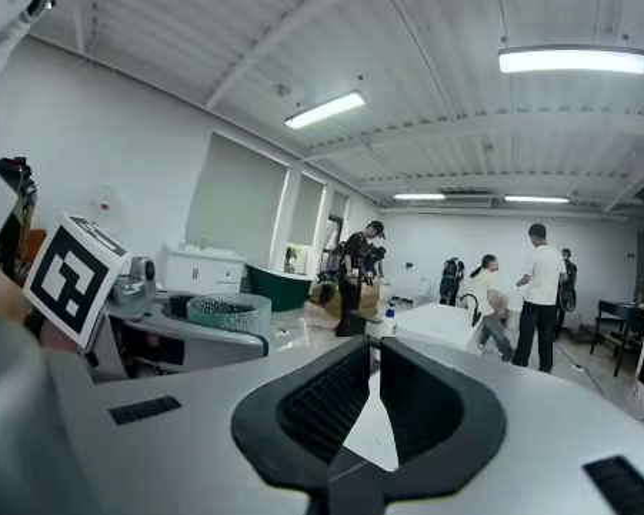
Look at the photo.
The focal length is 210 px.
Question: Checking: how far is the spot at (x=463, y=331) from my camera right now? (Unit: meters)
Answer: roughly 1.6 m

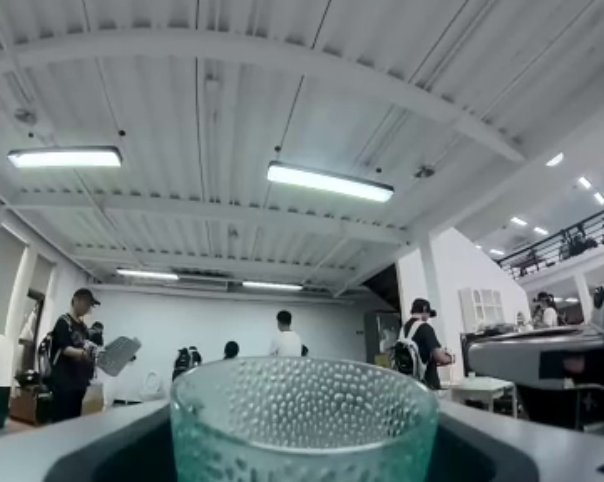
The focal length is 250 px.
Question: Checking: how far is the spot at (x=156, y=169) from my camera right now? (Unit: meters)
Answer: roughly 2.5 m

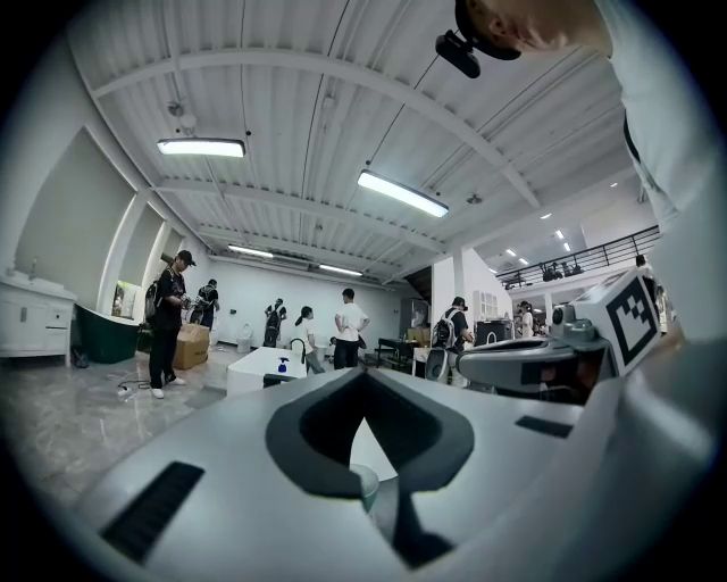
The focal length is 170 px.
Question: Checking: how far is the spot at (x=461, y=200) from my camera right now? (Unit: meters)
Answer: roughly 2.2 m

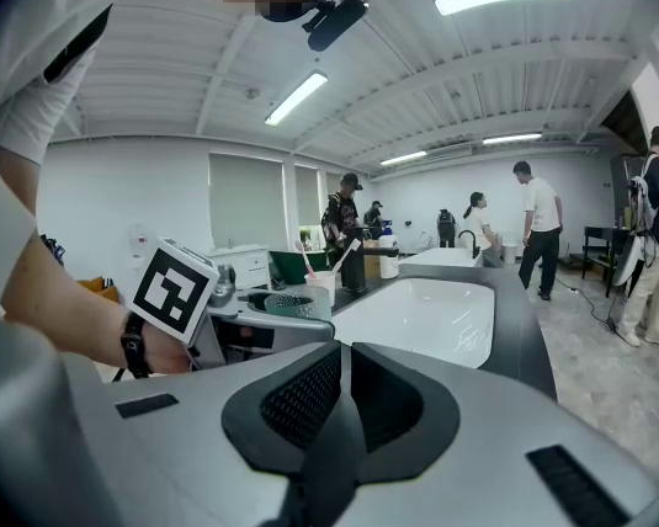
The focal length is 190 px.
Question: Checking: how far is the spot at (x=462, y=117) from my camera right now? (Unit: meters)
Answer: roughly 2.4 m

